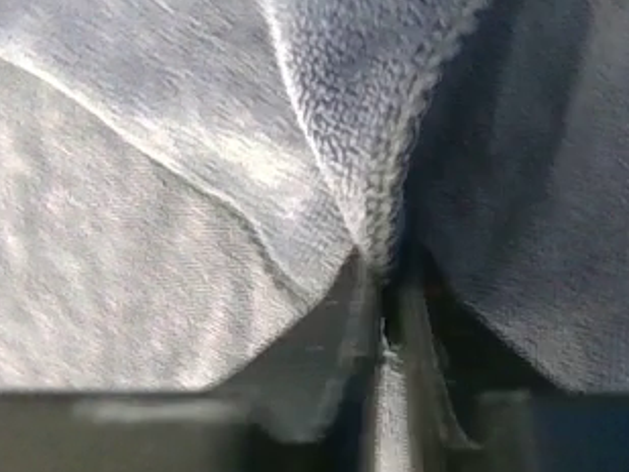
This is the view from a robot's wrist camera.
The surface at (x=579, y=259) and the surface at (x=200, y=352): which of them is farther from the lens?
surface at (x=200, y=352)
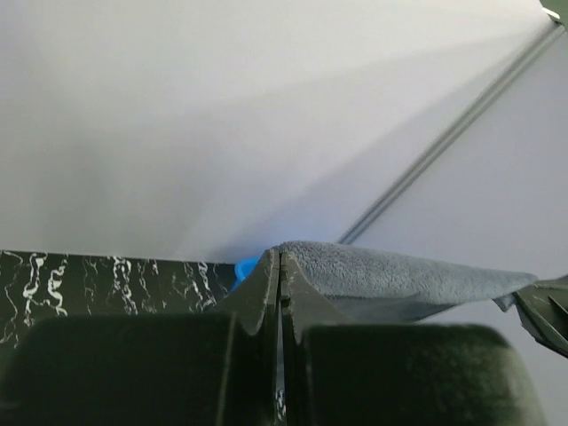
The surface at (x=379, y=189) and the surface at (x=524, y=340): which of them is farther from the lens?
surface at (x=379, y=189)
